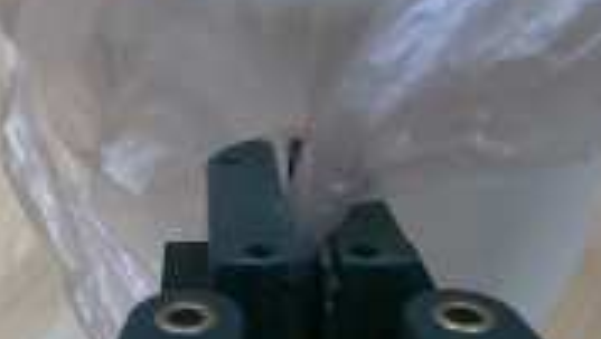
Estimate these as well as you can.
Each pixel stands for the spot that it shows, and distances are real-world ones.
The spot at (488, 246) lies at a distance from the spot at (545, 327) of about 0.068m.
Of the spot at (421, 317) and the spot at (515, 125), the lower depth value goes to the spot at (421, 317).
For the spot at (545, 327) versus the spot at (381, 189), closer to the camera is the spot at (381, 189).
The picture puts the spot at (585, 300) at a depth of 0.224m.
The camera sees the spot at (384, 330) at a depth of 0.086m.
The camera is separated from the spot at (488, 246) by 0.166m.
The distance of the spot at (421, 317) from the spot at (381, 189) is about 0.032m.
